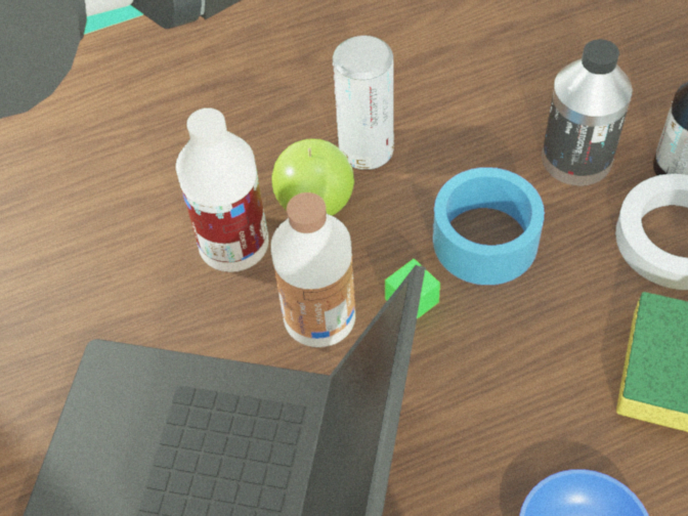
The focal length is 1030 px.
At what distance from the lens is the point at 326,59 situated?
3.585 ft

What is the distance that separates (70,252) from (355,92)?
30.9 cm

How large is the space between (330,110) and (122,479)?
432 mm

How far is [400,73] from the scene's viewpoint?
107.7 centimetres

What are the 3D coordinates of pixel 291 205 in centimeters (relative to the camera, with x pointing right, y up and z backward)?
(-4.0, 4.0, -78.7)

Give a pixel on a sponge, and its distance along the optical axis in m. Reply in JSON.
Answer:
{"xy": [670, 362], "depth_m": 0.840}

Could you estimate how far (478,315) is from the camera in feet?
2.994

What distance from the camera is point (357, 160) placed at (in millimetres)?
993

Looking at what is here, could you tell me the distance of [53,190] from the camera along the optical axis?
1.011 meters

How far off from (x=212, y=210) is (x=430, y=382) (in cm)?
23.6

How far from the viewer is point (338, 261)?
2.661 feet

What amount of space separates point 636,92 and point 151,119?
1.623 feet

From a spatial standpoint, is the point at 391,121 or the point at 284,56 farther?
the point at 284,56

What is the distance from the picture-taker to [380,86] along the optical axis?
2.993ft

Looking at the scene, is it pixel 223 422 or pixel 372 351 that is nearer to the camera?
pixel 372 351

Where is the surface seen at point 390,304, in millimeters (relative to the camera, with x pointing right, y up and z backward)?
(33, -33, -738)

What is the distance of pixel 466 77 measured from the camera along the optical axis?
1.070m
